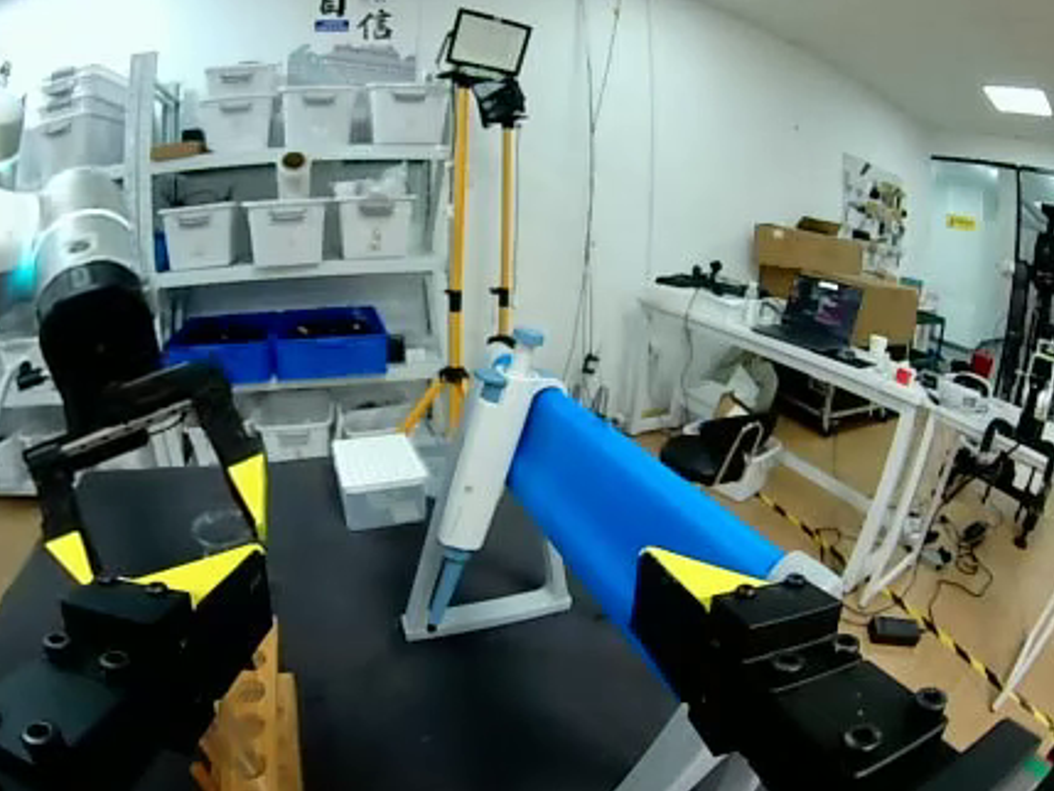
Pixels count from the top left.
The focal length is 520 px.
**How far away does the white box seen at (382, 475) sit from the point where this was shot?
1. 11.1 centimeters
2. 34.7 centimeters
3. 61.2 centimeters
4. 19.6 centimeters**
3

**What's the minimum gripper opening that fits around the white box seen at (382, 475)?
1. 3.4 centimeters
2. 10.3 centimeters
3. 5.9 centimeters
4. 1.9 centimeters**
2

